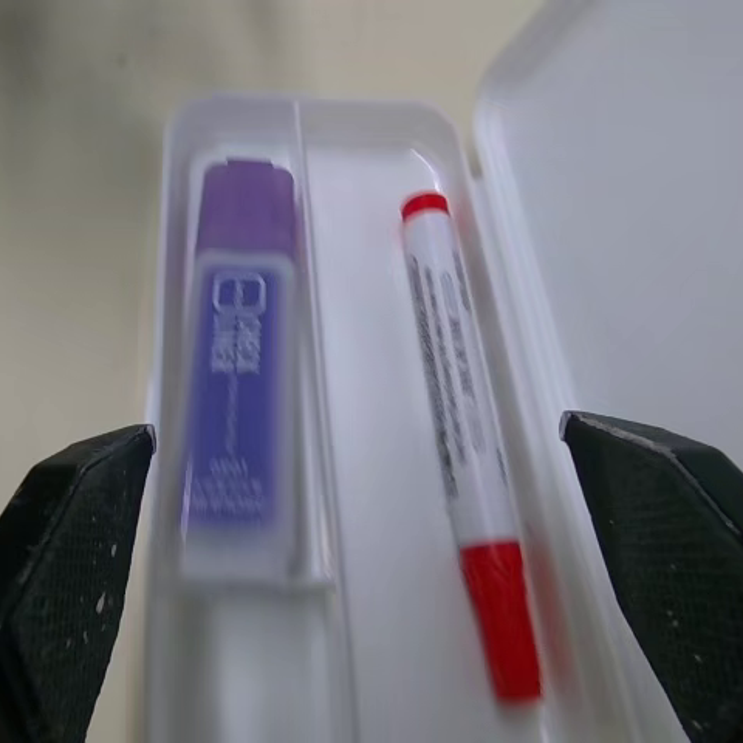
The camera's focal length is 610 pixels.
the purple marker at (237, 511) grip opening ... 0.9 inches
